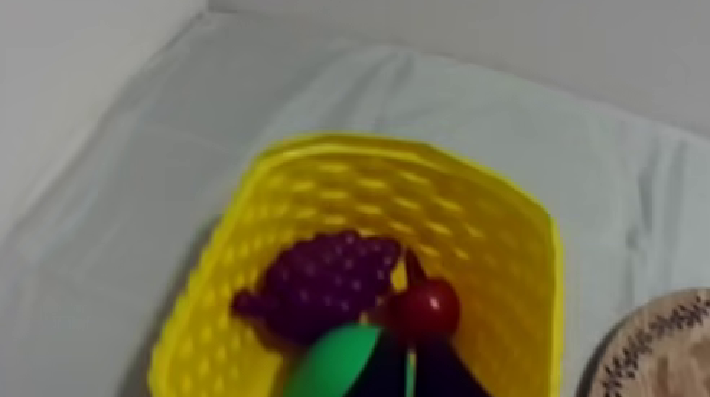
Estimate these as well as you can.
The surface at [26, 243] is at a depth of 0.41 metres.
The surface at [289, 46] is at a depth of 0.62 metres.
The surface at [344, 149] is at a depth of 0.35 metres.
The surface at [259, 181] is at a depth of 0.33 metres.
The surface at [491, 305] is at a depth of 0.36 metres.
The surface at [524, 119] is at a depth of 0.57 metres.
